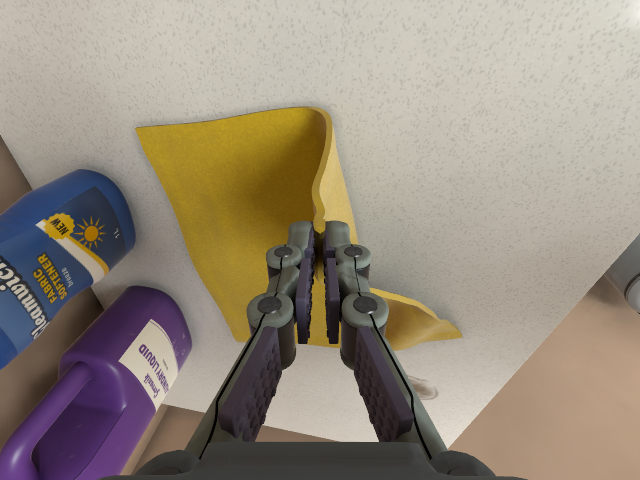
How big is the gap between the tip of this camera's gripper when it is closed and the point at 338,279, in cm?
3.2

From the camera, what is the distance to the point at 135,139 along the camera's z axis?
11.02 inches

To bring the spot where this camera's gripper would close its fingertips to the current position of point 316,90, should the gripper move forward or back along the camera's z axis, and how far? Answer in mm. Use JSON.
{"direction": "forward", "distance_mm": 89}

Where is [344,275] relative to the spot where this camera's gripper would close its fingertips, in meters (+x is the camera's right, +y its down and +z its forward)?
(0.010, 0.005, -0.031)

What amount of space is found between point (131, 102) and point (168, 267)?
20.4cm

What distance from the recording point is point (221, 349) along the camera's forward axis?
48.4 cm

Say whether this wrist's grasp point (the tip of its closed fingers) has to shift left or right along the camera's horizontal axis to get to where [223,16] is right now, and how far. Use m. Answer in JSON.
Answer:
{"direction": "left", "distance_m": 0.069}

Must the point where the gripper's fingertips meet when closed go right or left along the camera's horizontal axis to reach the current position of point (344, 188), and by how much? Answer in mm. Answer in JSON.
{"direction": "right", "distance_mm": 20}

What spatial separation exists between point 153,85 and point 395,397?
0.957ft

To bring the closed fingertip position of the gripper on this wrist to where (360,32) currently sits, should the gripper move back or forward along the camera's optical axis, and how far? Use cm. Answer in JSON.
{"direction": "forward", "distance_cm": 6.2}

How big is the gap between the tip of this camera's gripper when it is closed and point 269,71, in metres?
0.17

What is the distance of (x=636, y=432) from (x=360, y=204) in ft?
3.32

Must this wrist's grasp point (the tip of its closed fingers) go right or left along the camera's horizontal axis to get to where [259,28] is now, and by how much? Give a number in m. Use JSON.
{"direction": "left", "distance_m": 0.043}

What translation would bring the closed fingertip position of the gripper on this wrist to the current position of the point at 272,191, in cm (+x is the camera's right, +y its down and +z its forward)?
(-4.6, -5.6, 14.5)

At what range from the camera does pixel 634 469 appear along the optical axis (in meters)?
0.67

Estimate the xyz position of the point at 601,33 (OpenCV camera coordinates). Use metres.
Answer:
(0.176, -0.129, 0.183)

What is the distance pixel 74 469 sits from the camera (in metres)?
0.29

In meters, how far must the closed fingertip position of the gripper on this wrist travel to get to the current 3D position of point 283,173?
0.15

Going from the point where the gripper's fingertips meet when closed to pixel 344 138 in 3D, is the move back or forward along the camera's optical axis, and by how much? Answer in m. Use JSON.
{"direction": "forward", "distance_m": 0.107}

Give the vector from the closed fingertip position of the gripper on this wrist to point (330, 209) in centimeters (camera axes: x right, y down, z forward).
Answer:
(0.8, -2.9, 5.6)
